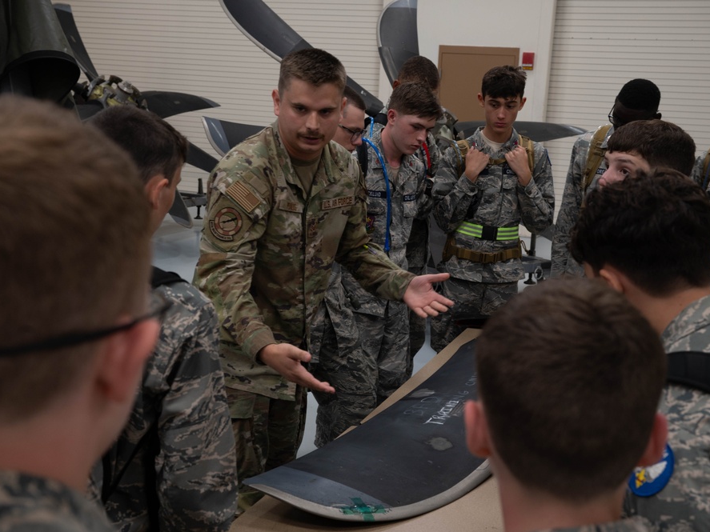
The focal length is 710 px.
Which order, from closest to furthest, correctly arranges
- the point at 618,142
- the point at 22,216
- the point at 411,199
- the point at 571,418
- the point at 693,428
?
the point at 22,216
the point at 571,418
the point at 693,428
the point at 618,142
the point at 411,199

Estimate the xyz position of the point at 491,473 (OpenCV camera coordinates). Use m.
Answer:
(0.36, 0.54, 1.85)

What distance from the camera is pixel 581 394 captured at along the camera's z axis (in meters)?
0.80

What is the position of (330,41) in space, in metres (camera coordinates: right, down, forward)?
(-0.29, -2.65, 8.31)

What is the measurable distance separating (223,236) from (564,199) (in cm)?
231

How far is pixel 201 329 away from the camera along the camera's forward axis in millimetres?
1389

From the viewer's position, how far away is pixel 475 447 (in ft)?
2.99

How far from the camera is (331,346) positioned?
279 cm

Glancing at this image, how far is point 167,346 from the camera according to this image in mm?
1350

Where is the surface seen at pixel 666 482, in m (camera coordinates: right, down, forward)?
(0.48, 0.33, 1.07)

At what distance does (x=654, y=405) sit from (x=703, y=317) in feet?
1.49

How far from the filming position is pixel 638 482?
110 centimetres

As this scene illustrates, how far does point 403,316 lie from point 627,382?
255cm

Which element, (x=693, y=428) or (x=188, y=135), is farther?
(x=188, y=135)

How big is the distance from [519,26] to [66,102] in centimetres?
592

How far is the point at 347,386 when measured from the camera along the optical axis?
2.84m

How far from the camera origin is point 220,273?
6.79 ft

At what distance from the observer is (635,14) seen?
7.27 m

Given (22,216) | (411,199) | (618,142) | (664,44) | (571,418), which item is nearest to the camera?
(22,216)

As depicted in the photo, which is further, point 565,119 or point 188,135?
point 188,135

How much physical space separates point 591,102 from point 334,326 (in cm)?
587

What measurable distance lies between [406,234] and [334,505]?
203 centimetres
